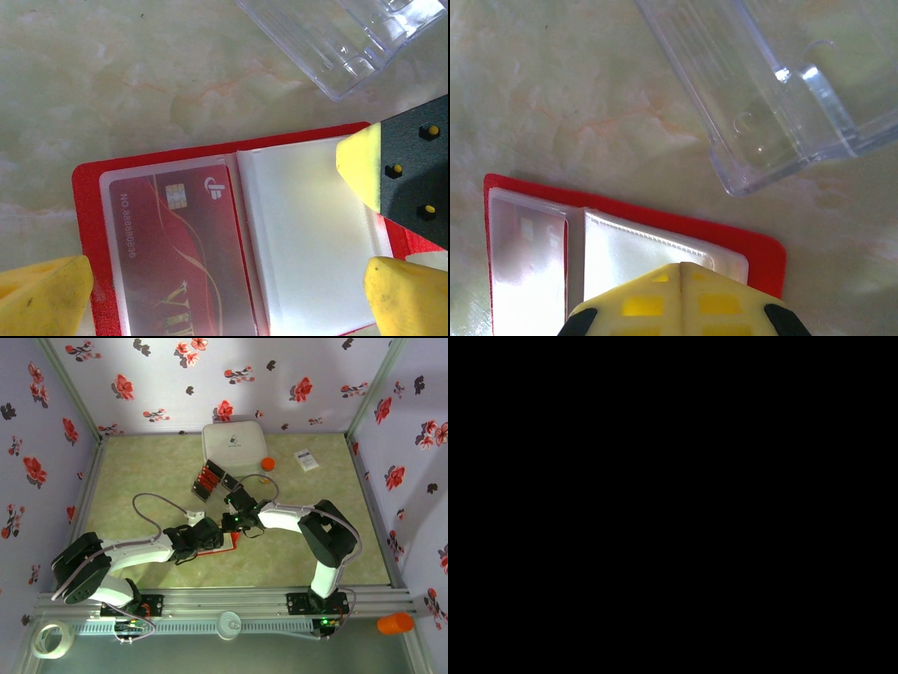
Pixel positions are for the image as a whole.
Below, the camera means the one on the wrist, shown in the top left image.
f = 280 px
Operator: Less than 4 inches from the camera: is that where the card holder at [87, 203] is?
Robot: nope
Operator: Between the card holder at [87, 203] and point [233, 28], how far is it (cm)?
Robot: roughly 11.9 centimetres
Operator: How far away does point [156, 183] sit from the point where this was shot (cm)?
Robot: That's 12.4 centimetres.
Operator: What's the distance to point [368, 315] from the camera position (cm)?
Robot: Around 14.0 centimetres.
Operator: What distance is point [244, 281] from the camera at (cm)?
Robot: I'd say 12.7 centimetres.
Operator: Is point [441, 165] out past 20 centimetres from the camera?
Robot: nope
